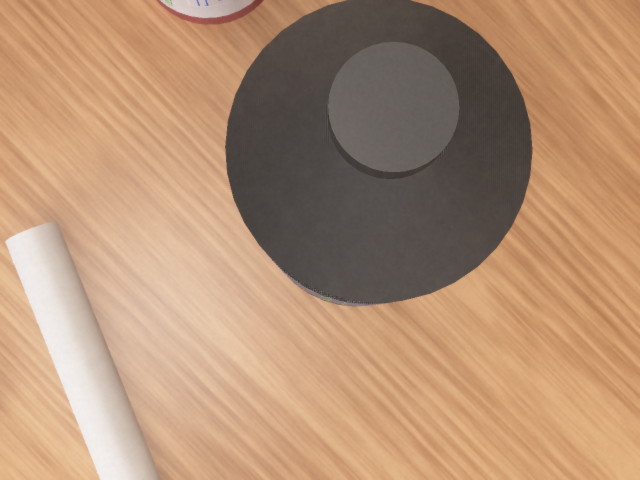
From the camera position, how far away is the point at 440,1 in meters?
0.625

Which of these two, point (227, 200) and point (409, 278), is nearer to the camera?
point (409, 278)

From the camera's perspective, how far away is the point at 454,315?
0.618m

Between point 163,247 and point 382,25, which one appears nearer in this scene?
point 382,25

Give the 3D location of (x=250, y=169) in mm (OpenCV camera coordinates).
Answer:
(-19, -19, 374)

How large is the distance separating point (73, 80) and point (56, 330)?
117 mm

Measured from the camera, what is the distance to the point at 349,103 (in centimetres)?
31.0

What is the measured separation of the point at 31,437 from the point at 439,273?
0.981 ft

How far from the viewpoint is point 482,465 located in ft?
2.014

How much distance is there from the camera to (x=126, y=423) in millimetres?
593

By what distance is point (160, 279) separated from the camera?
0.618m

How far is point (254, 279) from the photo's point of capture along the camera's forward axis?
61.8 centimetres

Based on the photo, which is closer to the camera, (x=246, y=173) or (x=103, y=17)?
(x=246, y=173)

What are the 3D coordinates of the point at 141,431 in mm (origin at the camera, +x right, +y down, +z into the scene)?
(-79, 85, 601)

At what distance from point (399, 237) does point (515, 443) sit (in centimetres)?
28.3

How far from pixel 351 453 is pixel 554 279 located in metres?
0.122

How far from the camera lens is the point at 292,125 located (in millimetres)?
351

